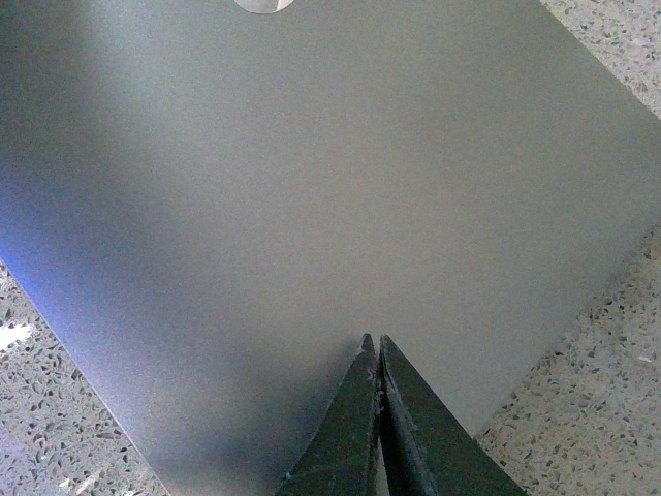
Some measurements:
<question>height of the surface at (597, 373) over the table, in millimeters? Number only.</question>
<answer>0</answer>
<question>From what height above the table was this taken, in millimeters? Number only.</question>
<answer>150</answer>
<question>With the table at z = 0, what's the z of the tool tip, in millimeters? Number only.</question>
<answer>48</answer>
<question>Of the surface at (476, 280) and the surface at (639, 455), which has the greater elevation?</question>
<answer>surface at (476, 280)</answer>
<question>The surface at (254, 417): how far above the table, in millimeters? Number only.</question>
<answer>38</answer>
